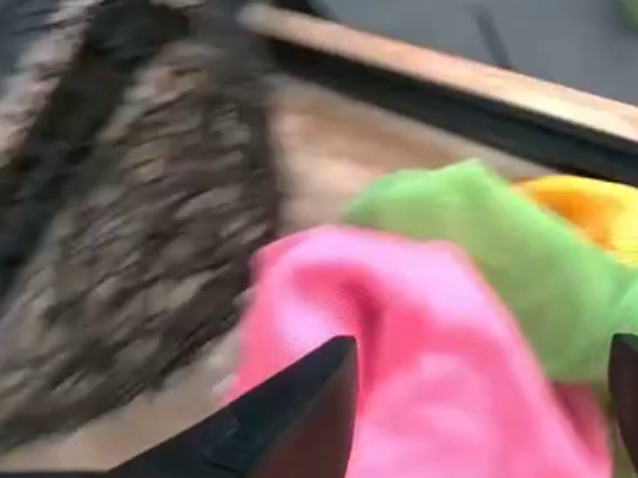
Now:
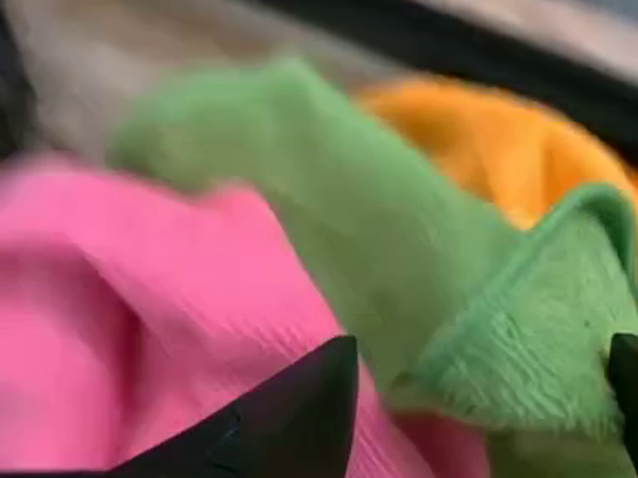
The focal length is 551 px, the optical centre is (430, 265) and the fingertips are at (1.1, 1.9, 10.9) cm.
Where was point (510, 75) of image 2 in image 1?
[625, 172]
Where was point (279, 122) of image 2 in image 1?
[460, 201]
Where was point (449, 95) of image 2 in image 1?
[579, 184]
